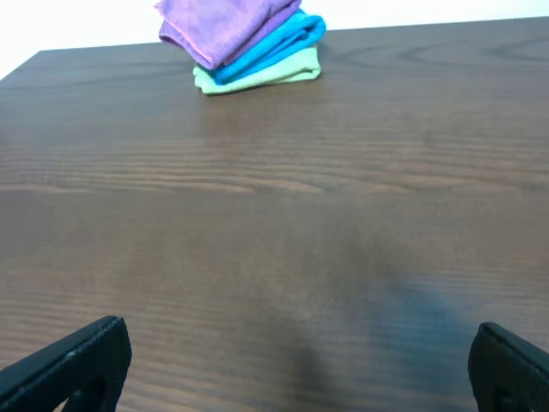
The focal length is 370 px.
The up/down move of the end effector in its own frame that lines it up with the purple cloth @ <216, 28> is 69 mm up.
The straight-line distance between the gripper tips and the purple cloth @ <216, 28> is 412 mm.
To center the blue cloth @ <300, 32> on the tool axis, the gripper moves 4 mm right and 64 mm up.
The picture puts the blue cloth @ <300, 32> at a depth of 444 mm.
